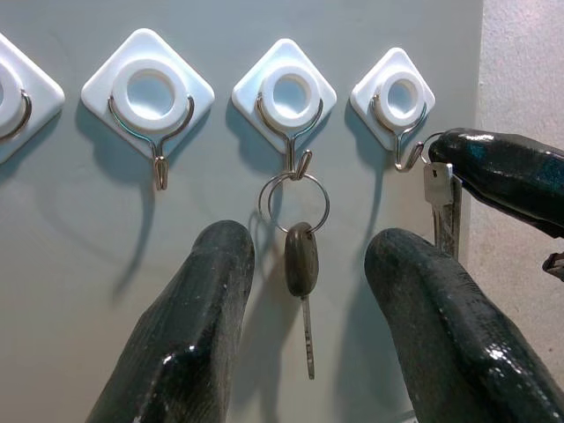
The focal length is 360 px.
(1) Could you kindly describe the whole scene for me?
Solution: Several white, diamond-shaped hooks with metal wire hangers are fixed in a row to a smooth grey surface. A key with a dark head hangs by a ring from one of them, between two dark, glossy gripper fingers. At the right, another dark, glossy finger-like part is next to a silver key, near a speckled pale surface.
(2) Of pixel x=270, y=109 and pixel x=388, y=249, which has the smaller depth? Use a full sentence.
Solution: Between pixel x=270, y=109 and pixel x=388, y=249, the one closer to the camera is pixel x=388, y=249.
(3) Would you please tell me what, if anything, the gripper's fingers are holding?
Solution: The two fingers at the bottom of the view don't appear to be holding anything, though they are open on either side of a hanging key.
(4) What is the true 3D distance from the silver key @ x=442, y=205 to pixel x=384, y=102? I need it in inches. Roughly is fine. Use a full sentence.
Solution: The straight-line distance between the silver key @ x=442, y=205 and pixel x=384, y=102 is 2 inches.
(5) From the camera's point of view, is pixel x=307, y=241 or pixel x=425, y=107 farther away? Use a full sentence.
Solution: Of the pair pixel x=425, y=107 and pixel x=307, y=241, the one farther out is pixel x=425, y=107.
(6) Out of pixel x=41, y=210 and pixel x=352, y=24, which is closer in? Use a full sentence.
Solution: Measured from the camera, the closer of pixel x=41, y=210 and pixel x=352, y=24 is pixel x=41, y=210.
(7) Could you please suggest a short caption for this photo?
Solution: A robot gripper reaches toward a key hanging from a row of white adhesive hooks.
